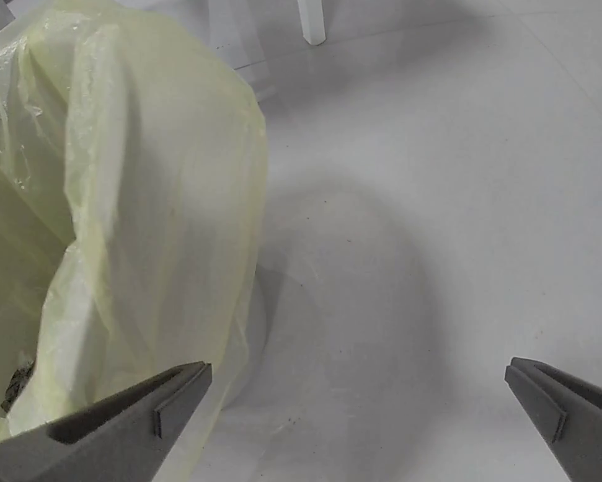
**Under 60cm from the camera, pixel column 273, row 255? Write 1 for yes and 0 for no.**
1

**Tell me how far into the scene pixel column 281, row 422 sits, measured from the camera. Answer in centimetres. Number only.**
26.9

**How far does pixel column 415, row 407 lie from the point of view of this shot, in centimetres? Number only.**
25.2

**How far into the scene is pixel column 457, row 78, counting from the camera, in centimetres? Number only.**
35.9

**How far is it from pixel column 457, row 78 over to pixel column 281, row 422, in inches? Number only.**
17.4

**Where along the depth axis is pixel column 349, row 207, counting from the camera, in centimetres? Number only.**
32.4

